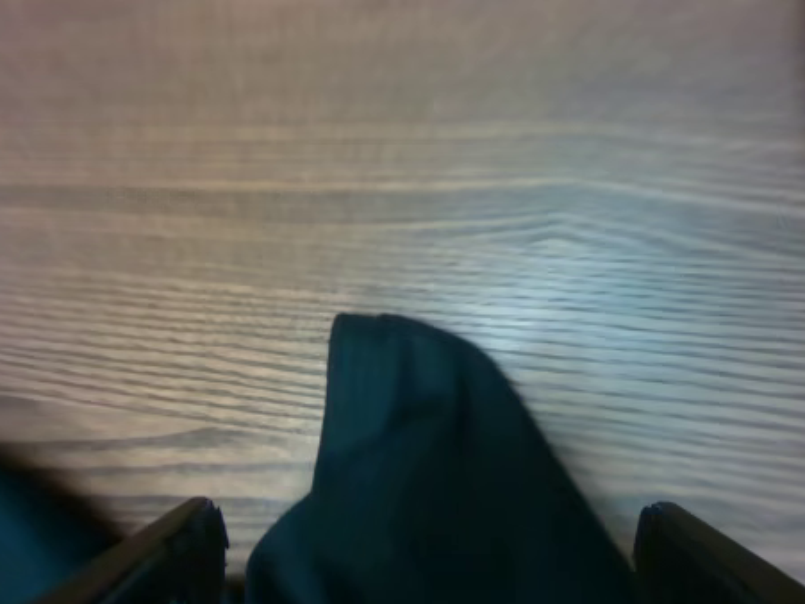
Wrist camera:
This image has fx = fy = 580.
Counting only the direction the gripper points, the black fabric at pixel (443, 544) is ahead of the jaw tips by 0.07 m.
